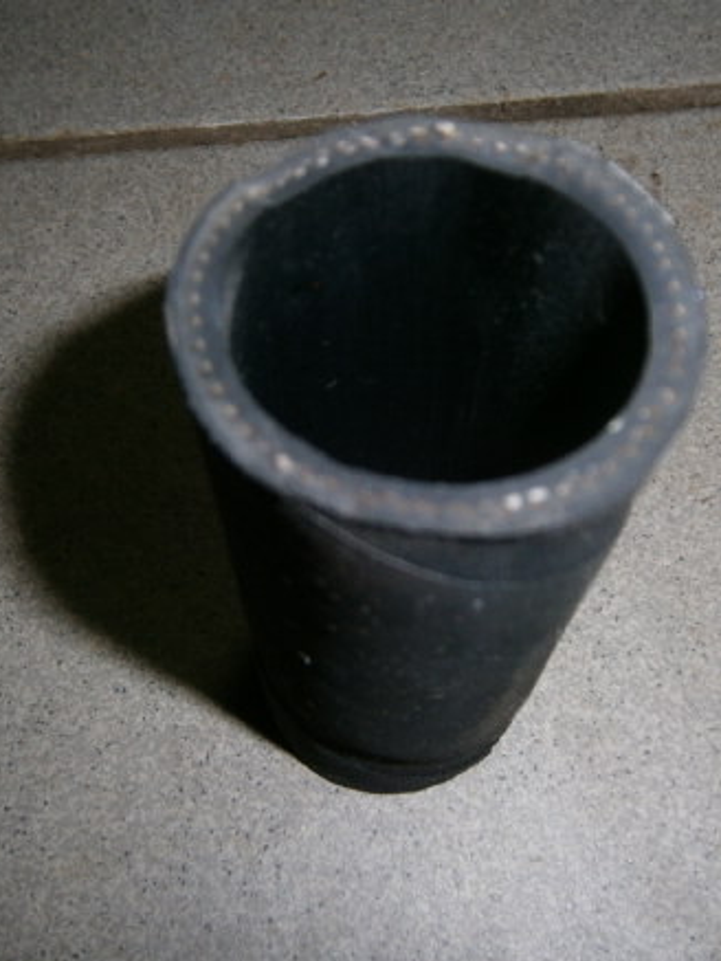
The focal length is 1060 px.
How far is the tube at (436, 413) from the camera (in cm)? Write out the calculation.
Edge pixels: (419, 119), (419, 790)
True size ≈ 7.9 cm
Size in pixels = 790 - 119 = 671 px
Distance = focal length · true size / size in pixels = 1060 · 7.9 / 671 = 12.5 cm
